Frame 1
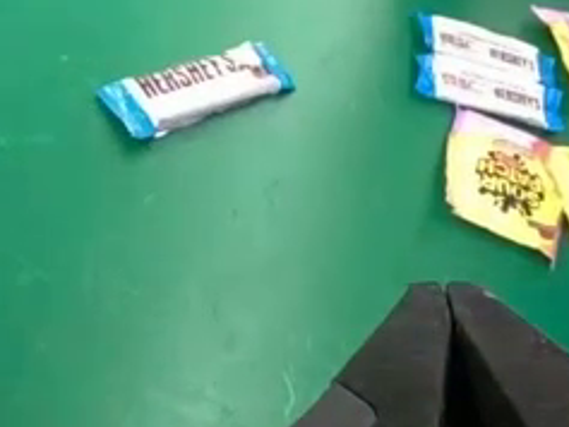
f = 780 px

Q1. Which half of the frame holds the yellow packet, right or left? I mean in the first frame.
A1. right

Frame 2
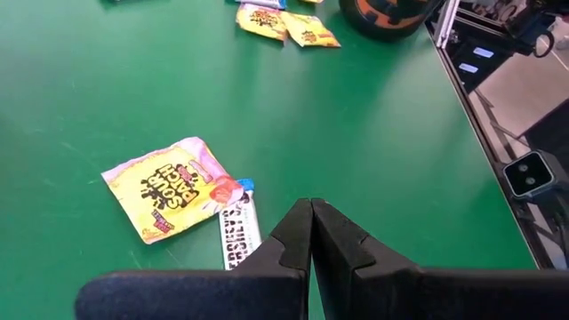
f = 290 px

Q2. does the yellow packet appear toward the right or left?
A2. left

